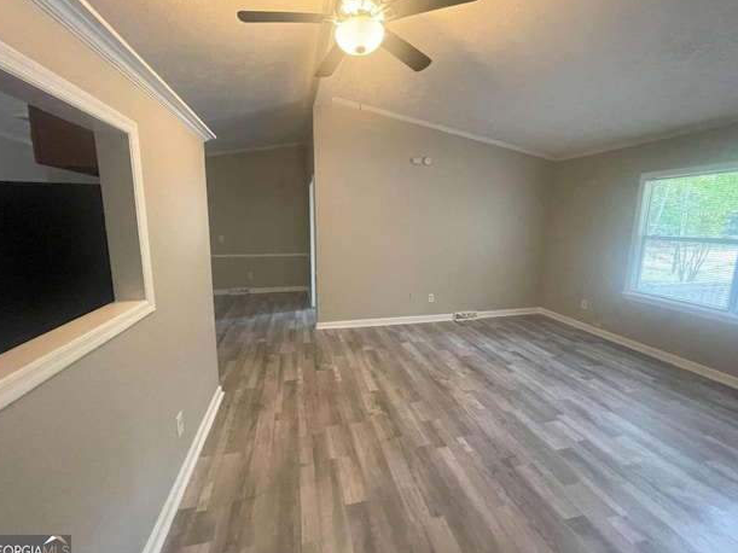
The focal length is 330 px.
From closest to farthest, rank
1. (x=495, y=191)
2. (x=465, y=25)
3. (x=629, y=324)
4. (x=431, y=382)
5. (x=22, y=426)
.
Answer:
1. (x=22, y=426)
2. (x=465, y=25)
3. (x=431, y=382)
4. (x=629, y=324)
5. (x=495, y=191)

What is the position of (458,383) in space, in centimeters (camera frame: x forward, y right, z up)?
(300, 81, -98)

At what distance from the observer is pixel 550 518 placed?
1.64m

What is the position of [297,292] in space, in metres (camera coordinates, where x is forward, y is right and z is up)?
(6.66, -1.45, -0.33)

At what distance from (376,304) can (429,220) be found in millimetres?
1406

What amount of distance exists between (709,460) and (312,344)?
3388 millimetres

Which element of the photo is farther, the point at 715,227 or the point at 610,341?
the point at 610,341

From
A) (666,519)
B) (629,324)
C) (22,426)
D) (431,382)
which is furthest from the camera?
(629,324)

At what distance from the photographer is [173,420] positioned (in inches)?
68.0

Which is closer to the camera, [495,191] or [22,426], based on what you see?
[22,426]

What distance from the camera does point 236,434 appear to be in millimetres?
2287

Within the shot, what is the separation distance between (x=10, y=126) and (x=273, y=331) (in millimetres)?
3623

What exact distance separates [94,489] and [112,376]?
0.35m

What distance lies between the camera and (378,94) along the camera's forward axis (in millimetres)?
3658

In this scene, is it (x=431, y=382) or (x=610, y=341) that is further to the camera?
(x=610, y=341)

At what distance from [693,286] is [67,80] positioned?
192 inches

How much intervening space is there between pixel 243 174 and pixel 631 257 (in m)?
6.29

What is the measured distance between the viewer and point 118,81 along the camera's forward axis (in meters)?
1.26

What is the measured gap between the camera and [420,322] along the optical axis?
4755 mm

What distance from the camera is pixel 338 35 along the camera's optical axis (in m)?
1.68

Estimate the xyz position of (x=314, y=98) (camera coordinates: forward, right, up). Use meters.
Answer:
(3.76, -0.63, 2.05)

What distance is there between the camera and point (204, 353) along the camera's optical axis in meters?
2.37

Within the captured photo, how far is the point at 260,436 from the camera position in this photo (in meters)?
2.27
